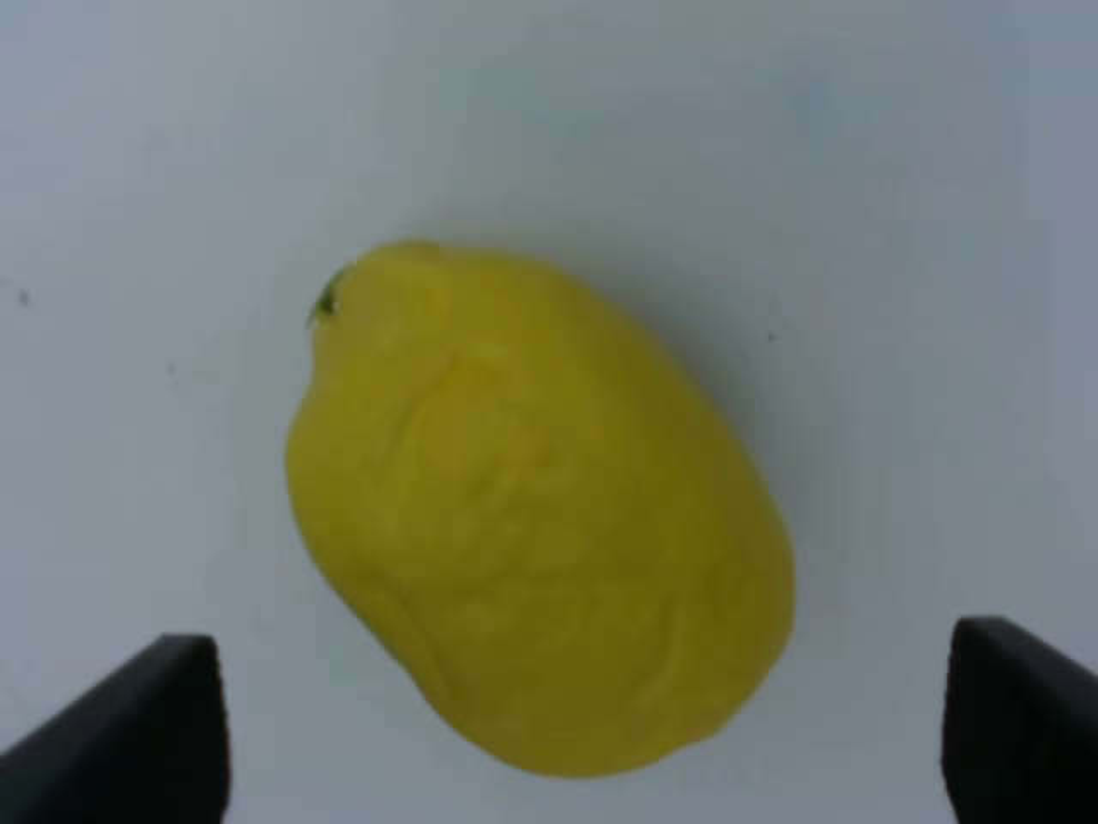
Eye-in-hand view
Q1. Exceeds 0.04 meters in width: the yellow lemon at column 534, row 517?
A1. yes

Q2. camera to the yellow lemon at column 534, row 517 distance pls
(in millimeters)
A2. 144 millimeters

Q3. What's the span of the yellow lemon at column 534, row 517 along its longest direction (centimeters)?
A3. 9.4 centimeters

